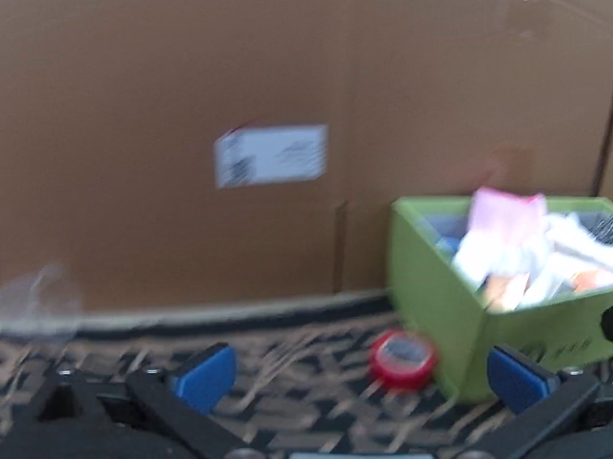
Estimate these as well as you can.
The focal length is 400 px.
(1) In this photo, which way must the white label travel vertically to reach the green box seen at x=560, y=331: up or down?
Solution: Down
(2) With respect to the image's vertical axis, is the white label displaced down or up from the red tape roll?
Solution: Up
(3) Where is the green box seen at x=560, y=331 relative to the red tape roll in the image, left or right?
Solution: Right
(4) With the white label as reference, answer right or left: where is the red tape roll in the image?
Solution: Right
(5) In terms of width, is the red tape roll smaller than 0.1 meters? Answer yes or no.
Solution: Yes
